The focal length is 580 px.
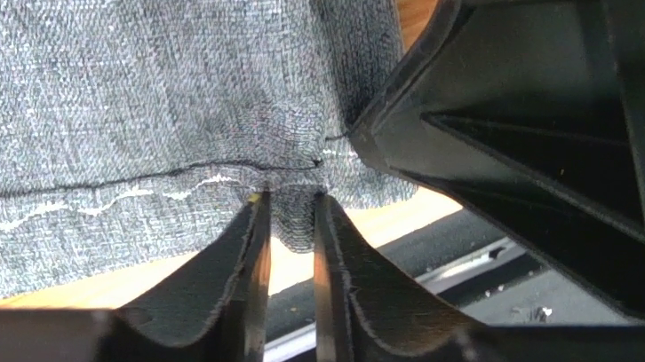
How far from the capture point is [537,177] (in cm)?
9.7

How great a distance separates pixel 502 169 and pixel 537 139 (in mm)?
14

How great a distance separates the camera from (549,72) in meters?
0.087

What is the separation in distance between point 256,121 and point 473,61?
64 mm

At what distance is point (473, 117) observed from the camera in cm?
10.7

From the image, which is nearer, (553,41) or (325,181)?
(553,41)

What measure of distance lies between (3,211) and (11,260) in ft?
0.047

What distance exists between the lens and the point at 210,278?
0.297ft

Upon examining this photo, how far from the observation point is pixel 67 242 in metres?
0.151

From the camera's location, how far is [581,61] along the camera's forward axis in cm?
8.2

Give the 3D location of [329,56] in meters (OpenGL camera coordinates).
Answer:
(0.001, 0.030, -0.136)

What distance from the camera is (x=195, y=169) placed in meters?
0.148

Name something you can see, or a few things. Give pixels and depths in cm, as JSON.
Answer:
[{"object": "napkin", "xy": [12, 11], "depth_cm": 12.2}]

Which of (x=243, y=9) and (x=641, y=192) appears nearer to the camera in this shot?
(x=641, y=192)

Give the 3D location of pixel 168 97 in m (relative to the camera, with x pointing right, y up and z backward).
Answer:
(-0.037, 0.020, -0.137)

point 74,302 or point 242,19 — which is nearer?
point 242,19

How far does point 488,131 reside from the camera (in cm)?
10.6
